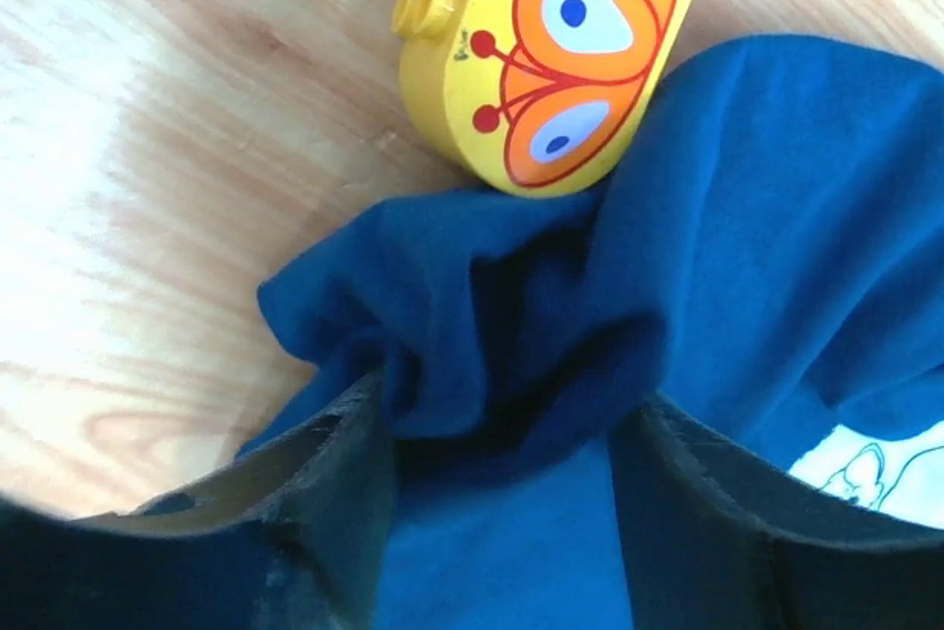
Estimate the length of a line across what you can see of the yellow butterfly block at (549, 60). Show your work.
Physical size ~ 4.8 cm
Edges: (402, 60), (664, 60)
Size in the image = 664 - 402 = 262 px
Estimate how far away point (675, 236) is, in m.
0.118
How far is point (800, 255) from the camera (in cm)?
16.1
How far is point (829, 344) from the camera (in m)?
0.181
